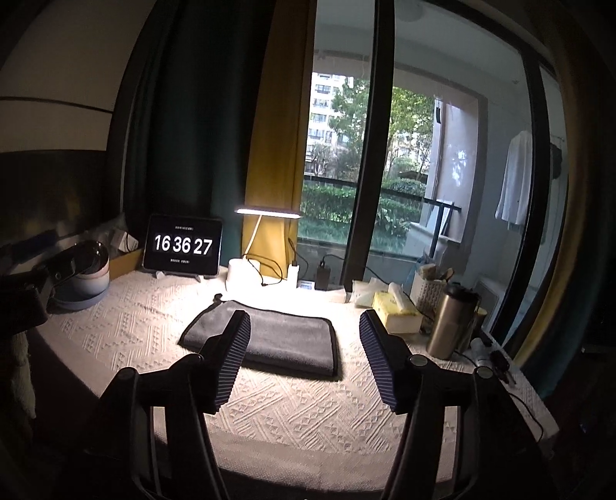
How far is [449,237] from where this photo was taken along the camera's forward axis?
7.341ft

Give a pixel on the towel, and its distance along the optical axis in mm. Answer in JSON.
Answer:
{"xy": [285, 339], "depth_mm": 464}

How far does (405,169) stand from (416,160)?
0.171 metres

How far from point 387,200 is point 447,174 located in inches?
32.62

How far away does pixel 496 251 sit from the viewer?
1.850 m

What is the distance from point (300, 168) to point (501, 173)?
7.325 feet

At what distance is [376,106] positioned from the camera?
668mm

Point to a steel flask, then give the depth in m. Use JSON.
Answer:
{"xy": [451, 327], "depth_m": 0.411}

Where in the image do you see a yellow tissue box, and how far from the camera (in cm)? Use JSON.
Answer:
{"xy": [397, 317], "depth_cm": 49.0}

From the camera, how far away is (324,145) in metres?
1.024

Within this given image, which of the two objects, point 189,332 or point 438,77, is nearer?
point 189,332

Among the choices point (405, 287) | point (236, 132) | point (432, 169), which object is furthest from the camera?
point (432, 169)

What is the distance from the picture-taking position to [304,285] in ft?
2.326

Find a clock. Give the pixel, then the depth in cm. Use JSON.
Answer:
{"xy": [183, 246], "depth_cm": 66.7}

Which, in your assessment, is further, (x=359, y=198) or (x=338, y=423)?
(x=359, y=198)

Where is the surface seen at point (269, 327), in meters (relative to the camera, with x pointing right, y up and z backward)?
(-0.078, -0.166, -0.495)

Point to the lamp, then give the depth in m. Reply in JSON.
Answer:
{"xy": [246, 273], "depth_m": 0.670}

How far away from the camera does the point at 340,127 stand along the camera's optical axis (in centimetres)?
98.8

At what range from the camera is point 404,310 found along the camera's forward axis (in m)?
0.490

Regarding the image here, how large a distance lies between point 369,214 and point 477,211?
1.943 m

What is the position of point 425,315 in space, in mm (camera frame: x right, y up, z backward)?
(337, -180, -589)

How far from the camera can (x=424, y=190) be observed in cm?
242.3
